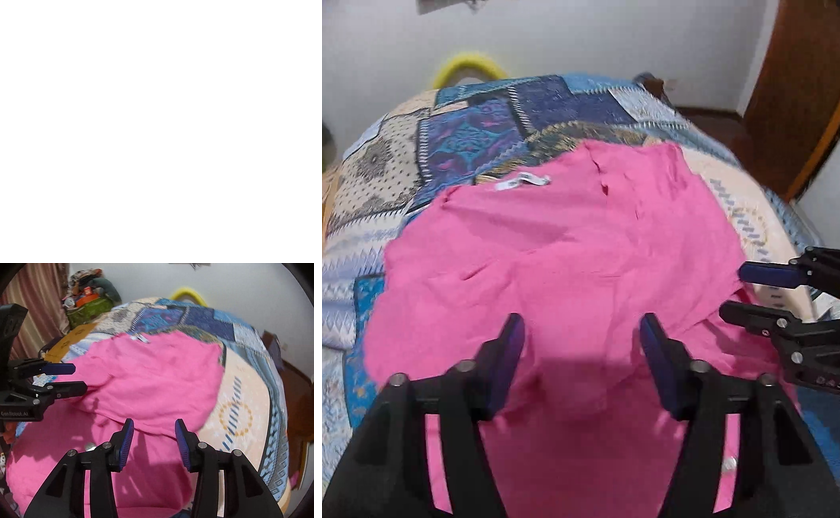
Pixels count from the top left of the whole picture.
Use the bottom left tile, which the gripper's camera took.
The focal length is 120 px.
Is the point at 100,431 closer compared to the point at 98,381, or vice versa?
the point at 100,431

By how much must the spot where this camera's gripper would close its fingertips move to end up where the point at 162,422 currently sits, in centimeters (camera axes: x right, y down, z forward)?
(0.9, -0.1, 1.4)

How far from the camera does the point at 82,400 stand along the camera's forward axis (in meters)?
0.157

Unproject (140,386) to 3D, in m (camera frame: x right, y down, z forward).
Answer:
(-0.017, -0.009, 0.157)

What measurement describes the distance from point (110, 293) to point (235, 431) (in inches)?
67.72

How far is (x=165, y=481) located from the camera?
11.0cm

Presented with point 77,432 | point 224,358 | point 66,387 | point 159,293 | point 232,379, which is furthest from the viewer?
point 159,293

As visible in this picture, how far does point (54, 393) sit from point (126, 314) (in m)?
0.548

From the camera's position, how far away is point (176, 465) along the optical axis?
0.119 metres

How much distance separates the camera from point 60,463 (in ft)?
0.165

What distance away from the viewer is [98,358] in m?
0.211

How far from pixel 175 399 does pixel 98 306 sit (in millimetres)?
1600

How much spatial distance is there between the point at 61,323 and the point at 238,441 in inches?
80.12

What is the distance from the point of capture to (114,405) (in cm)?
15.5

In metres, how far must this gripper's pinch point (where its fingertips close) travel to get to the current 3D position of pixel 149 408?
0.026

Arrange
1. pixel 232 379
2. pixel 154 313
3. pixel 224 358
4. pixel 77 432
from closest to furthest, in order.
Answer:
pixel 77 432
pixel 232 379
pixel 224 358
pixel 154 313

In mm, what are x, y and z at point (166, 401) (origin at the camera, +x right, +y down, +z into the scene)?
(16, 10, 148)

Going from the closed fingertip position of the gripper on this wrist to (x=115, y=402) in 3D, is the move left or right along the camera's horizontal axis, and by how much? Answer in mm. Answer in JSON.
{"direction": "left", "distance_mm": 52}

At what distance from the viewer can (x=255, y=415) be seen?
0.409 feet

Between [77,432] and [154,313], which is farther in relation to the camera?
[154,313]

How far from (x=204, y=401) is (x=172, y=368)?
72 mm

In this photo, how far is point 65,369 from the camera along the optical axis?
14.9 centimetres

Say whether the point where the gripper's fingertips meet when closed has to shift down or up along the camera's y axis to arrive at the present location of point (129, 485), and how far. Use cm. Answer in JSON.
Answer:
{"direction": "down", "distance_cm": 7.0}

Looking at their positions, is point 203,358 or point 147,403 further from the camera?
point 203,358

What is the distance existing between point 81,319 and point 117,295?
556 millimetres

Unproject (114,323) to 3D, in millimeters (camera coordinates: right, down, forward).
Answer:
(-187, -333, 494)

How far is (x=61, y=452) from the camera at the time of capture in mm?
118
